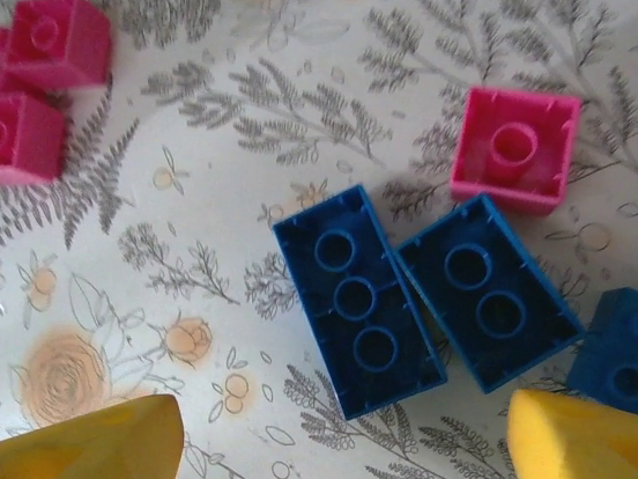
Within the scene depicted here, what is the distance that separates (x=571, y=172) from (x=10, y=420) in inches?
9.12

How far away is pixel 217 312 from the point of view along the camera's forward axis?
0.169m

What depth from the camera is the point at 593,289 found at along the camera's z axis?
136 mm

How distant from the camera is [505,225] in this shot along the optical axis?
125mm

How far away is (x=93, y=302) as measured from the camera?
0.185 metres

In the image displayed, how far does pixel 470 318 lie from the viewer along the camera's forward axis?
0.126 meters

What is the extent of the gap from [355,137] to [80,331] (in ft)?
0.438

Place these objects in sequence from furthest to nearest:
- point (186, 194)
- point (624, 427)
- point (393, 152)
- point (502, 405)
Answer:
point (186, 194) > point (393, 152) > point (502, 405) > point (624, 427)

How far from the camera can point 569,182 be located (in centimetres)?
14.4

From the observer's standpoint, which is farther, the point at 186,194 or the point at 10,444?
the point at 186,194

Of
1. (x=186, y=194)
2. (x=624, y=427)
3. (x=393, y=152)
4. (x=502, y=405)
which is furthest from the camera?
(x=186, y=194)

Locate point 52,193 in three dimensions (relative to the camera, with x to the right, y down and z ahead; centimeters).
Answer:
(-11.6, -2.0, 20.0)

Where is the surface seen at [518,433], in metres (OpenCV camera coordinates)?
(0.040, 0.039, 0.088)

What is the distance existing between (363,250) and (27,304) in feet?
0.488

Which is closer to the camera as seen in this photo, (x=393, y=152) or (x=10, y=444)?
(x=10, y=444)

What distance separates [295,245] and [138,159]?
3.54 inches

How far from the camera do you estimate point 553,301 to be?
11.9 centimetres

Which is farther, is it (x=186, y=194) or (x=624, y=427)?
(x=186, y=194)

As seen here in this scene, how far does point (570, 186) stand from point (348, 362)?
0.300 ft

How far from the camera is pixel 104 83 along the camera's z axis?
7.99 inches

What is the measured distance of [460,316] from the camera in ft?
0.418

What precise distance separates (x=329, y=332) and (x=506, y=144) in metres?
0.078

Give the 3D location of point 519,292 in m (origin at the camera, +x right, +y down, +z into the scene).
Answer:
(0.057, 0.015, 0.124)
